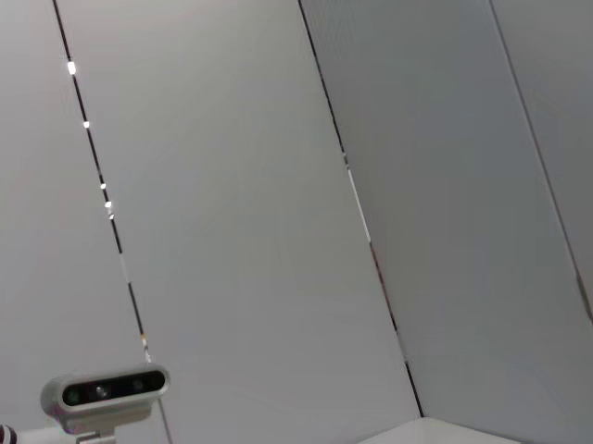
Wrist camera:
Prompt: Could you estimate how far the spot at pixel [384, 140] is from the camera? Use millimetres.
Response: 875

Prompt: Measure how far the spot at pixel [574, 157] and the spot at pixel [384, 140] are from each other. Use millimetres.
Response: 339

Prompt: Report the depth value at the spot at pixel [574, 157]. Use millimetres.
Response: 576

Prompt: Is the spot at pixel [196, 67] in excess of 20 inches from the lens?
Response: yes

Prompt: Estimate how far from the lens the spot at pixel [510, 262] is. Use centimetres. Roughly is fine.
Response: 69

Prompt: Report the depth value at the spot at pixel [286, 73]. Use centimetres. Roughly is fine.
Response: 99

